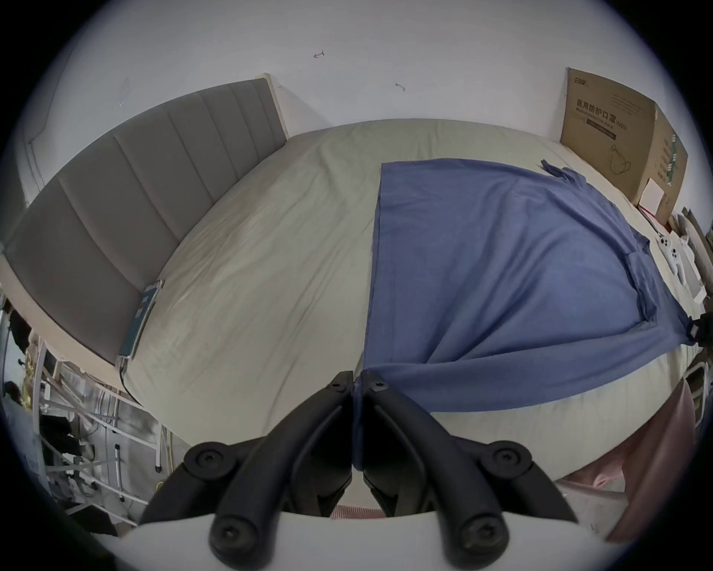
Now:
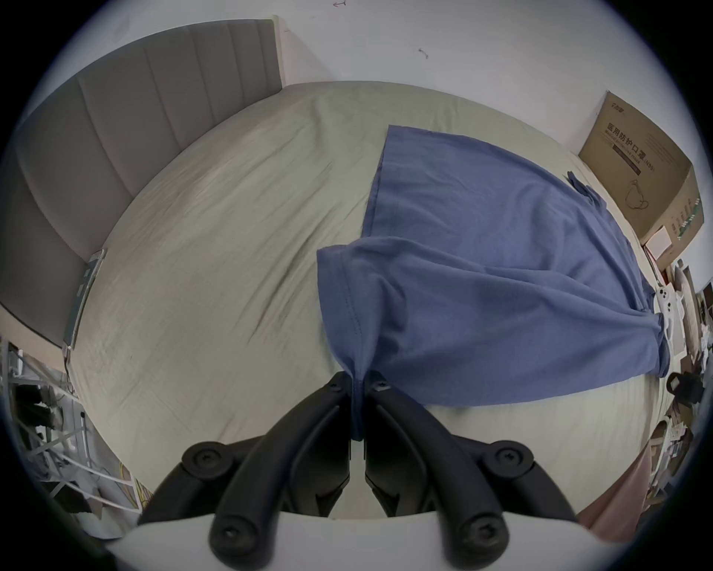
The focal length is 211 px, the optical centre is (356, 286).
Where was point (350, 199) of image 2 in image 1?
[361, 224]
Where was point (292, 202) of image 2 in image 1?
[322, 231]
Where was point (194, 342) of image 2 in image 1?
[264, 325]
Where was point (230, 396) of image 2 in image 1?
[294, 352]
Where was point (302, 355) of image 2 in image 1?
[343, 318]
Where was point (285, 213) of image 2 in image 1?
[319, 239]
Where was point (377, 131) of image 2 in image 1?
[374, 169]
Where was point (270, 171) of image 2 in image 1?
[300, 213]
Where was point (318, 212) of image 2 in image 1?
[341, 235]
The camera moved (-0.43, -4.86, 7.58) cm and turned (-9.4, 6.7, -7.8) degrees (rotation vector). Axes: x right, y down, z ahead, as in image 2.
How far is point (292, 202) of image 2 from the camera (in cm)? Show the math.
In image 1: (322, 231)
Lens distortion: too large to triangulate
Estimated depth ≈ 18.7 cm
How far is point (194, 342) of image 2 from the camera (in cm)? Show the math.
In image 1: (264, 325)
Lens distortion: too large to triangulate
Estimated depth ≈ 12.2 cm
